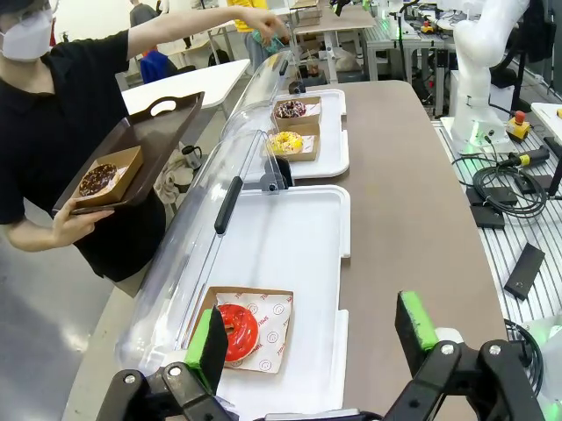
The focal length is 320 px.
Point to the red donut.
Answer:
[234,331]

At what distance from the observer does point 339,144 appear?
768mm

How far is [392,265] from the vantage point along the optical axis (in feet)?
1.661

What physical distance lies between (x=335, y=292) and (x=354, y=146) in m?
0.413

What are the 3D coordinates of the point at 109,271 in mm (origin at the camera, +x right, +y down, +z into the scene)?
(-393, 129, 683)

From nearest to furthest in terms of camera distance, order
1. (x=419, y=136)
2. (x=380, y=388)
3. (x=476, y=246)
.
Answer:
1. (x=380, y=388)
2. (x=476, y=246)
3. (x=419, y=136)

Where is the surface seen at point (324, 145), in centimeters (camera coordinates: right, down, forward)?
(12.4, -17.9, 77.1)

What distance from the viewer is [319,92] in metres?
0.988

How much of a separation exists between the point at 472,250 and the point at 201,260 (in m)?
0.489

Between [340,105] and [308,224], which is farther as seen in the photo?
[340,105]

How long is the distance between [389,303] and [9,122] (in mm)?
708

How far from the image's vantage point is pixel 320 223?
22.87 inches

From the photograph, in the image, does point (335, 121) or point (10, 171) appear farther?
point (335, 121)

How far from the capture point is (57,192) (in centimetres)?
51.9

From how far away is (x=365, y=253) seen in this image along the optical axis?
1.737 ft

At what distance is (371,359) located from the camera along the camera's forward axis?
399mm

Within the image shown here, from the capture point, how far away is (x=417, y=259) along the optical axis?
0.508 m

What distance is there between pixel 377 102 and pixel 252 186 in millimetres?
542
